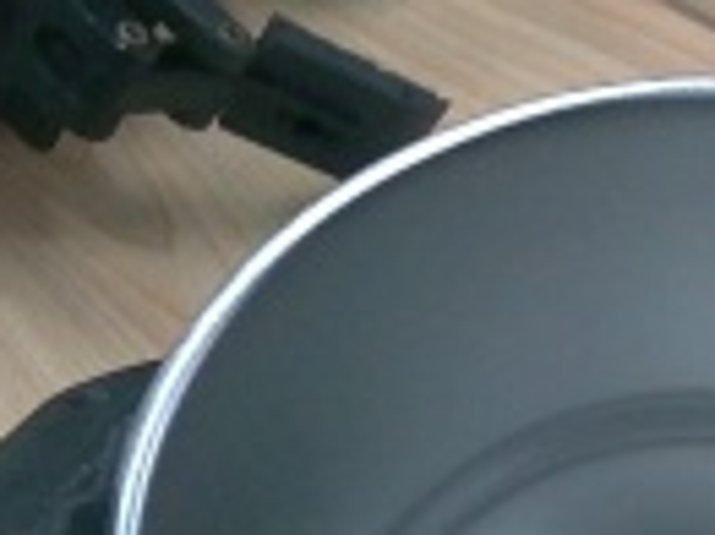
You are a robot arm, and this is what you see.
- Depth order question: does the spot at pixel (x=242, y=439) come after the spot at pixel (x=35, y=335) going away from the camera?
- no
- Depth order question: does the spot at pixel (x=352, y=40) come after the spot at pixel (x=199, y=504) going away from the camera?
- yes
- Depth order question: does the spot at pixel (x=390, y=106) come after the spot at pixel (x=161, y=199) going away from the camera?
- no
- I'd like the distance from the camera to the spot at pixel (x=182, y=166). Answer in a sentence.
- I'd say 27.4 cm.
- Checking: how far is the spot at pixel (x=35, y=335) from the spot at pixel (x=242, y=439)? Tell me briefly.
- 16.9 cm
